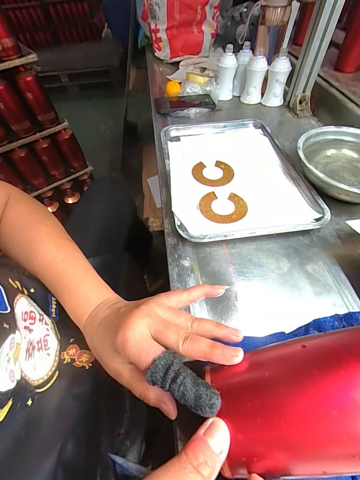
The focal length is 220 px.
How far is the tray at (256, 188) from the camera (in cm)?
44.7
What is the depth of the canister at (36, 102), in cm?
86.2
